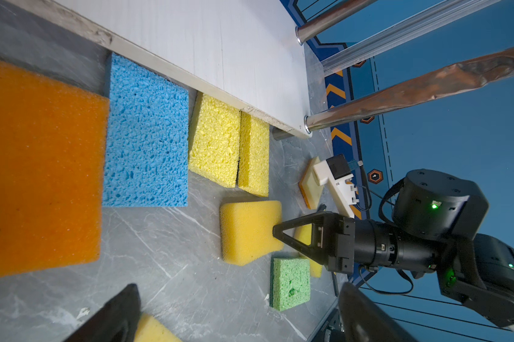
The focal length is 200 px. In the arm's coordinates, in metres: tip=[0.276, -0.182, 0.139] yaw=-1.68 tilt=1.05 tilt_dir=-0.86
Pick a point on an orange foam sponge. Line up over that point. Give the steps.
Orange foam sponge: pixel (28, 167)
Spot straight below the gripper: (123, 266)
Offset right in the image ≈ -0.068 m
Offset up in the image ≈ 0.063 m
Image right, in the arm's axes = (cos(yaw), sin(yaw)) = (cos(-1.68), sin(-1.68)) = (-0.109, -0.994)
Image up, in the arm's axes = (-sin(yaw), cos(yaw)) = (0.994, -0.109)
Move = offset right * image right + offset up * image up = -0.068 * (-0.109, -0.994) + 0.063 * (0.994, -0.109) = (0.070, 0.061) m
Goal = tip + move = (0.276, -0.182) + (0.070, 0.061) = (0.346, -0.121) m
Length of the move = sqrt(0.070^2 + 0.061^2) = 0.093 m
Lined up before the move (within 0.02 m)? 0.093 >= 0.02, so no
